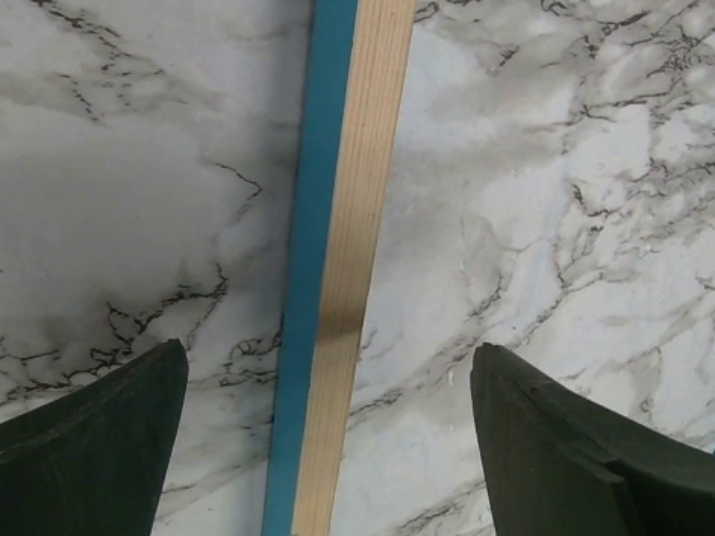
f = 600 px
### Please report the distance between the lens and the spot at pixel (549,474). (Unit: centimeters) Return JSON.
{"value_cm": 9.2}

### Please report the distance between the lens and the spot at pixel (141,59). (Unit: centimeters) Return JSON.
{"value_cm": 12.8}

### Please report the distance between the lens and the spot at pixel (109,247). (Unit: centimeters) Return JSON.
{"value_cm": 14.1}

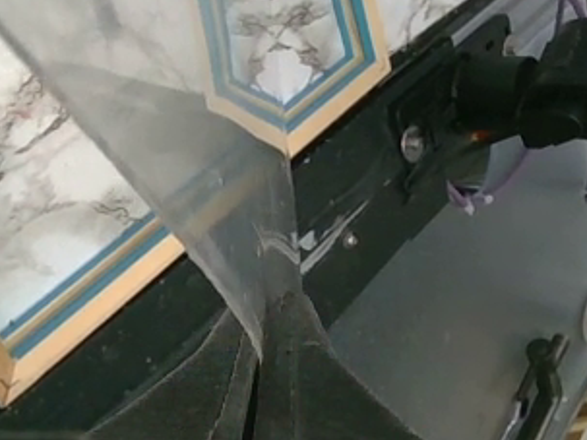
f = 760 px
### Please report the distance between the lens and the spot at pixel (183,359). (Unit: centimeters) Return JSON.
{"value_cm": 44.3}

### Please report the distance between the lens and the spot at pixel (380,80). (Unit: centimeters) Return JSON.
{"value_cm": 56.3}

### Please report the distance between the lens and the spot at pixel (310,6). (Unit: centimeters) Return JSON.
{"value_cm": 48.7}

